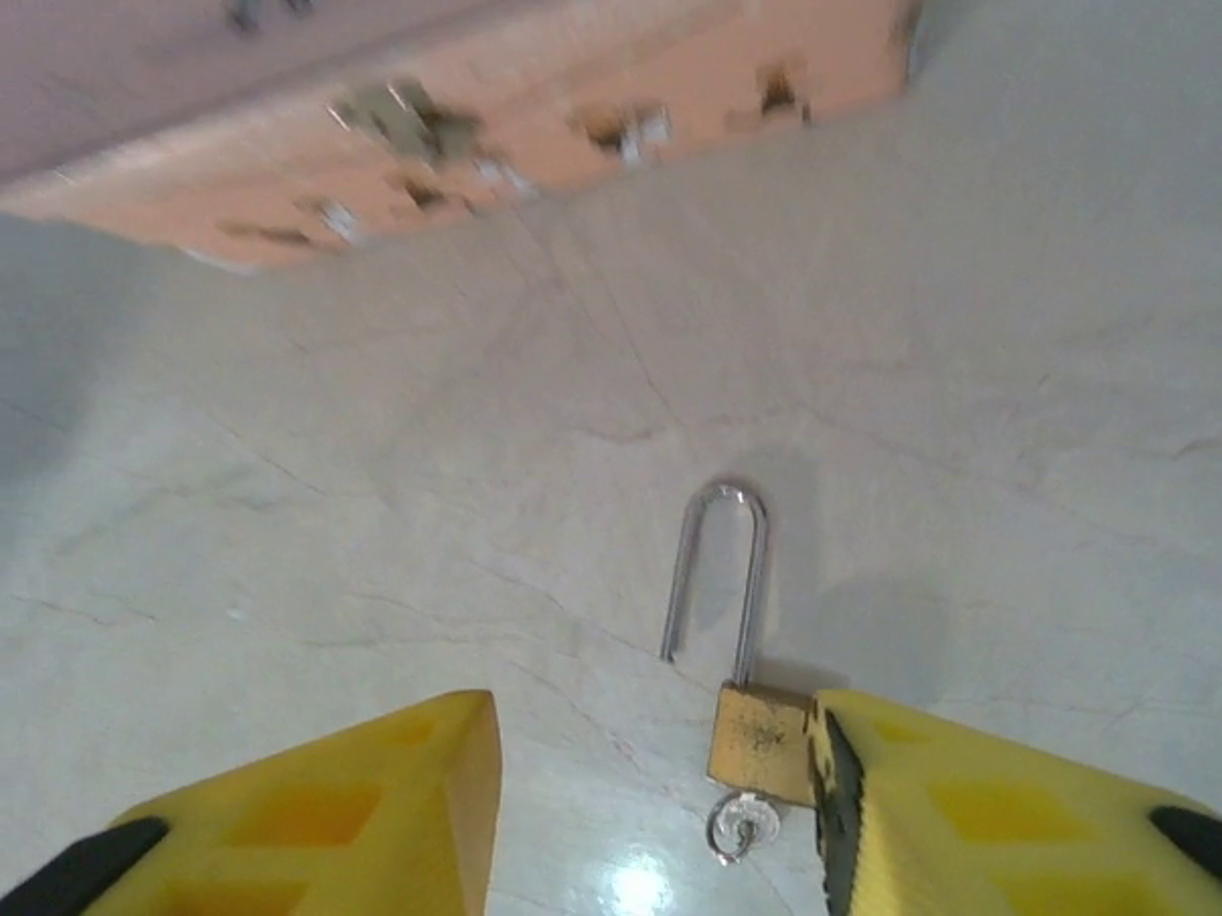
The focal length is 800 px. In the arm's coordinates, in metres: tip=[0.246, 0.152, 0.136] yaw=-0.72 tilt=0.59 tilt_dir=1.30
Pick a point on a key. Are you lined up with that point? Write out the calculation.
Key: at (744, 825)
Where the gripper would land: (785, 591)
Offset right in the picture: about -0.012 m
Offset up in the picture: about -0.065 m
Picture right, in the arm's axes = (cos(yaw), sin(yaw)) = (cos(-0.72), sin(-0.72)) = (0.752, -0.659)
Picture up, in the arm's axes = (-sin(yaw), cos(yaw)) = (0.659, 0.752)
Move = offset right * picture right + offset up * picture up = -0.012 * (0.752, -0.659) + (-0.065) * (0.659, 0.752) = (-0.052, -0.041) m
Goal = tip + move = (0.246, 0.152) + (-0.052, -0.041) = (0.194, 0.111) m
Length of the move = sqrt((-0.052)^2 + (-0.041)^2) = 0.066 m
Lined up (within 0.02 m)? 0.066 >= 0.02, so no
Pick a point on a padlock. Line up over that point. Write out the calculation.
Padlock: at (760, 736)
Where the gripper would land: (785, 591)
Offset right in the picture: about -0.005 m
Offset up in the picture: about -0.037 m
Picture right, in the arm's axes = (cos(yaw), sin(yaw)) = (cos(-0.72), sin(-0.72)) = (0.752, -0.659)
Picture up, in the arm's axes = (-sin(yaw), cos(yaw)) = (0.659, 0.752)
Move = offset right * picture right + offset up * picture up = -0.005 * (0.752, -0.659) + (-0.037) * (0.659, 0.752) = (-0.028, -0.025) m
Goal = tip + move = (0.246, 0.152) + (-0.028, -0.025) = (0.218, 0.127) m
Length of the move = sqrt((-0.028)^2 + (-0.025)^2) = 0.038 m
Lined up before the move (within 0.02 m)? 0.038 >= 0.02, so no
